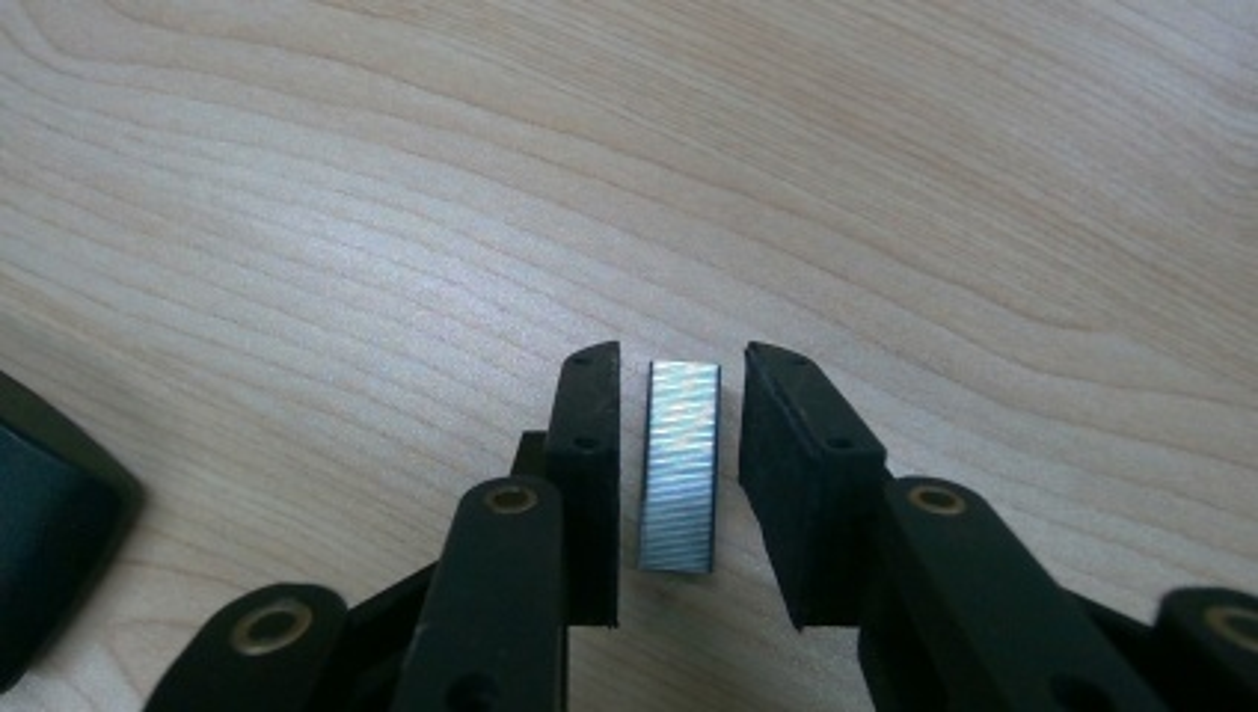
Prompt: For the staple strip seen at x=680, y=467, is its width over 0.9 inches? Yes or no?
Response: no

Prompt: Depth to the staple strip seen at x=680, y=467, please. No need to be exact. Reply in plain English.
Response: About 4 inches.

